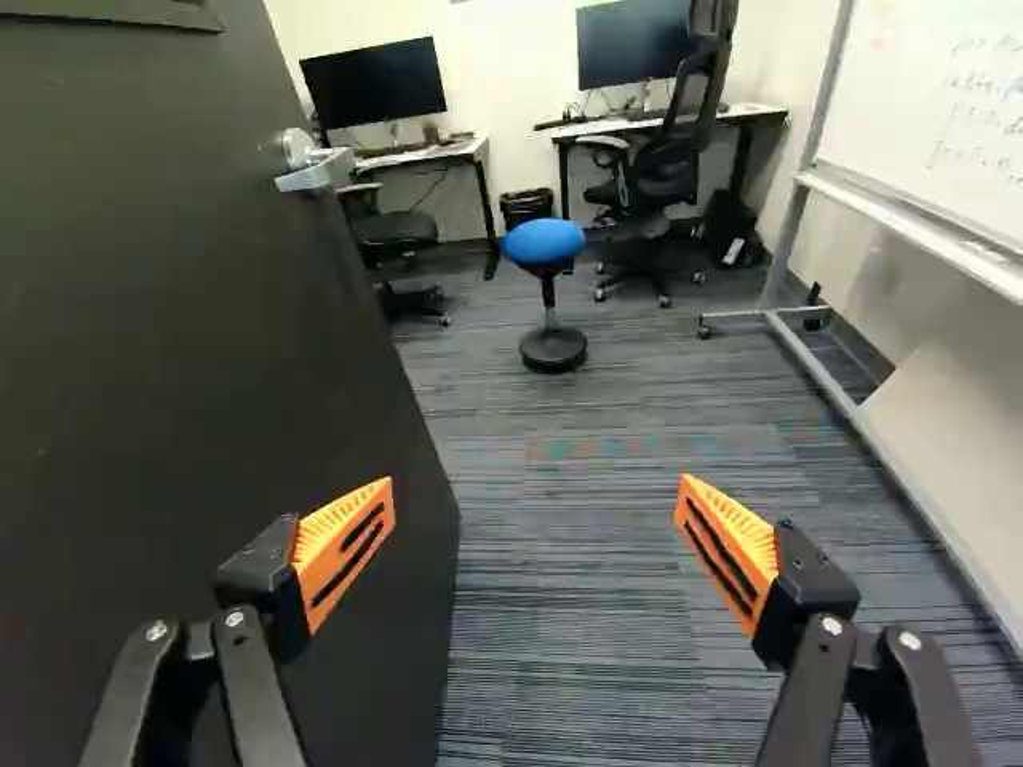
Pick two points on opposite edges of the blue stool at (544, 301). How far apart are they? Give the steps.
Actual size ≈ 61.3 cm
Opposite edges: (543, 219), (546, 371)
Size in the image = sqrt((546 - 543)^2 + (371 - 219)^2) = 152 px
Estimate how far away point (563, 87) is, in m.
2.313
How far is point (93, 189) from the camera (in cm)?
24.2
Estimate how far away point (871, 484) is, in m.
1.140
